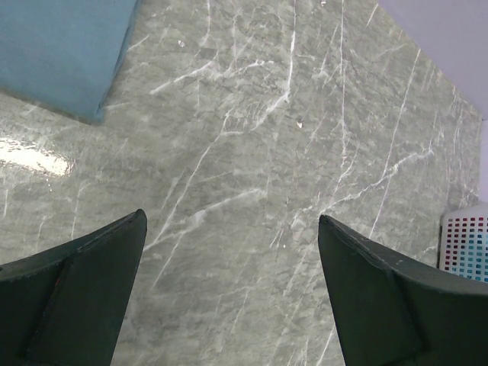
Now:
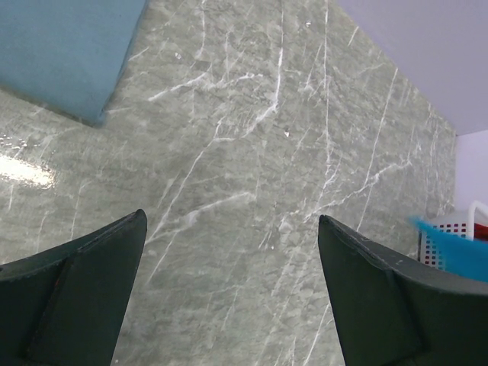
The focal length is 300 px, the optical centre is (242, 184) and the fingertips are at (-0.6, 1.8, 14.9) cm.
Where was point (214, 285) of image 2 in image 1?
[223, 287]
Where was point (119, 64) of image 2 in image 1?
[115, 55]
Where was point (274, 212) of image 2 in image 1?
[286, 209]
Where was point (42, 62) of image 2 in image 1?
[30, 56]
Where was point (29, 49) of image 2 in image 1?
[15, 42]
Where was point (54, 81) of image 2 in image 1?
[45, 77]
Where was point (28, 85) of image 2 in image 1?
[18, 82]
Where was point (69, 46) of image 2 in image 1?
[59, 38]
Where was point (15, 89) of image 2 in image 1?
[4, 86]
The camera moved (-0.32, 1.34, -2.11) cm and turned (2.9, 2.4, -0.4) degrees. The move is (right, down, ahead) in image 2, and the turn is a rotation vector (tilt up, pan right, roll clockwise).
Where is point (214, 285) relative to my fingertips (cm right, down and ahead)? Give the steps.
Match in image 1: (223, 287)
Lens distortion: small
Corrected for the turn = (223, 287) rotated by (-2.9, -2.4, 0.4) degrees = (209, 305)
Parallax in y = 305 − 285 = 20 px
Pixels from centre = 305 − 184 = 121 px
Depth = (focal length × move down − pixels from centre × move ahead) / parallax = (300 × 1.34 − 121 × (-2.11)) / 20 = (402 − (-255.31)) / 20 = 657.31 / 20 = 32.9 cm
Right of the camera = (x − centre x) × depth / focal length = (214 − 242) × 32.9 / 300 = -3.1 cm
Down from the camera = (y − centre y) × depth / focal length = (285 − 184) × 32.9 / 300 = 11.1 cm
Offset = (right, down, depth) − fingertips = (-3.1, 11.1, 32.9) − (-0.6, 1.8, 14.9) = (-2.5, 9.3, 18.0) cm
Would closing now pinch that exact spot? no
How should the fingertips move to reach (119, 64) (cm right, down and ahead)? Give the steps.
Match in image 1: (115, 55)
Lens distortion: small
Corrected for the turn = (115, 55) rotated by (-2.9, -2.4, 0.4) degrees = (104, 70)
Parallax in x = 104 − 119 = -15 px
Pixels from centre = 104 − 242 = -138 px
Depth = (focal length × move right − pixels from centre × move ahead) / parallax = (300 × (-0.32) − (-138) × (-2.11)) / (-15) = (-96 − 291.18) / (-15) = -387.18 / (-15) = 25.8 cm
Right of the camera ≈ -10.8 cm
Down from the camera ≈ -10.5 cm
Offset = (right, down, depth) − fingertips = (-10.8, -10.5, 25.8) − (-0.6, 1.8, 14.9) = (-10.2, -12.3, 10.9) cm
Would closing now pinch that exact spot? no
